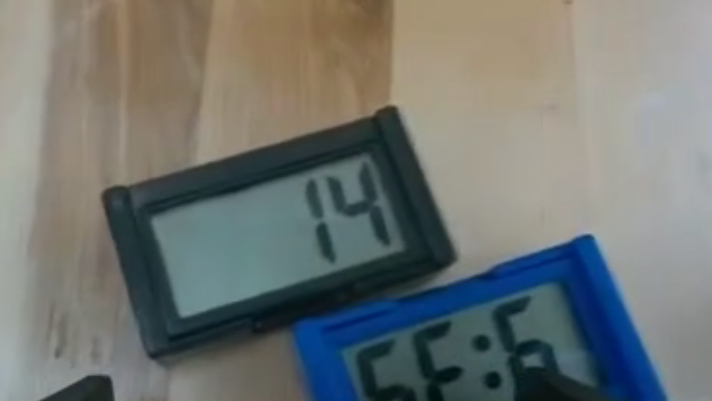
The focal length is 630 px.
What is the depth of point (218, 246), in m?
0.127
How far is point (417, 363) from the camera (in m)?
0.118
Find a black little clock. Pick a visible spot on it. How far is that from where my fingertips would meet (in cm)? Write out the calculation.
Where the fingertips would meet: at (323, 394), depth ≈ 11.0 cm
Black little clock: at (281, 230), depth ≈ 12.8 cm
Ahead = object depth − fingertip depth = 12.8 − 11.0 = 1.8 cm
Right of the fingertips ≈ -0.7 cm
Down from the fingertips ≈ -3.0 cm
Straight-line distance = √(ahead² + right² + down²) = √(1.8² + (-0.7)² + (-3.0)²) = 3.6 cm
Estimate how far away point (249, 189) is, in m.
0.131
